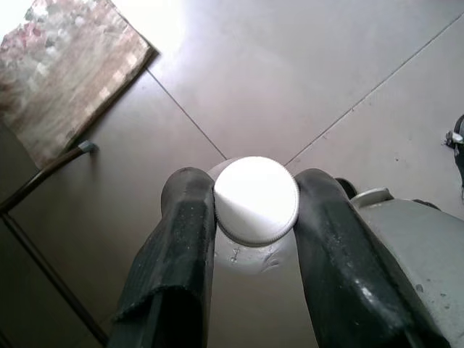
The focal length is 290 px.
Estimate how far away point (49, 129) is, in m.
0.722
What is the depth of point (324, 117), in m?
0.585
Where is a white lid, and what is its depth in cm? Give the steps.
Location: (257, 196)
Opposite edges: (256, 156), (256, 245)
Size in pixels = 245 - 156 = 89 px
Real size ≈ 2.8 cm
Depth = focal length × real size / size in pixels = 290 × 2.8 / 89 = 9.1 cm
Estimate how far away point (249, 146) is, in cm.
63.6
